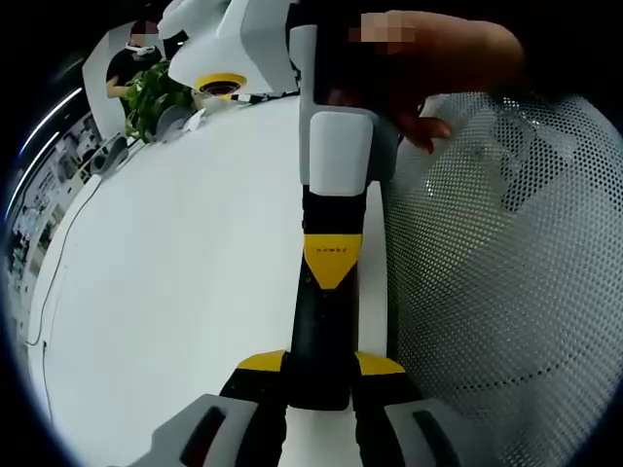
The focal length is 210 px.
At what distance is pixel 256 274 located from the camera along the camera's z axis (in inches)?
6.06

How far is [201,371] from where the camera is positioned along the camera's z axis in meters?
0.110

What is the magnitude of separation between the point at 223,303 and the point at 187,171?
231 mm

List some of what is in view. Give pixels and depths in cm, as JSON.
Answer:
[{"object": "table", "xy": [175, 292], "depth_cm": 14.5}, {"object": "remote", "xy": [319, 341], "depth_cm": 11.7}]

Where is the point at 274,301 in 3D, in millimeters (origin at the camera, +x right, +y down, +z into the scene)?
(-34, 40, 142)

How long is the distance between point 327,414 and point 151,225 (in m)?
0.272

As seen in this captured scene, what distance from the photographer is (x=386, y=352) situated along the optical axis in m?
0.120

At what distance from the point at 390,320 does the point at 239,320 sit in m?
0.109

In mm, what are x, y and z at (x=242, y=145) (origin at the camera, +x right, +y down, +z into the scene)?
(-122, -158, 277)

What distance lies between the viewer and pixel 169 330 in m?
0.126

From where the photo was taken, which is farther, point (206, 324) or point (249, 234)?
point (249, 234)

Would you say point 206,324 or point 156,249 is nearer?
point 206,324

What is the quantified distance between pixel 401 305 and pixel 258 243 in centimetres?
12.6

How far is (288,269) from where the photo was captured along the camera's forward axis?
156mm

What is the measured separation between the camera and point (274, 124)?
321 millimetres

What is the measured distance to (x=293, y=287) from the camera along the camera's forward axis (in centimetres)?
14.8

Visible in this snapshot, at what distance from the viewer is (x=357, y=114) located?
6.1 cm

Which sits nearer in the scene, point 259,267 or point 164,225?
point 259,267
